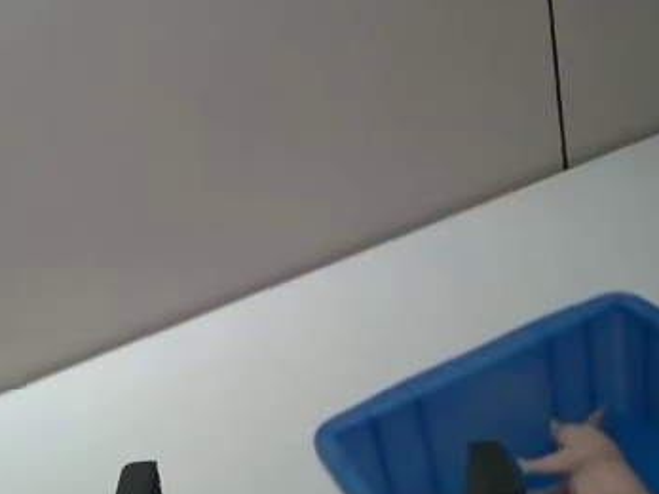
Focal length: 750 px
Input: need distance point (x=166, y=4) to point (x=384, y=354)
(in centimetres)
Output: 28.1
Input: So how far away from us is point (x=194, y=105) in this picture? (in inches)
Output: 21.2
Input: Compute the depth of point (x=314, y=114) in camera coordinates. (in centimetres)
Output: 58.0
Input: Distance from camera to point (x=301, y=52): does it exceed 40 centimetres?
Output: yes
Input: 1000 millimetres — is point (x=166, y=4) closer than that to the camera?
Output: yes
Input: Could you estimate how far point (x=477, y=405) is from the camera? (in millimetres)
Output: 357
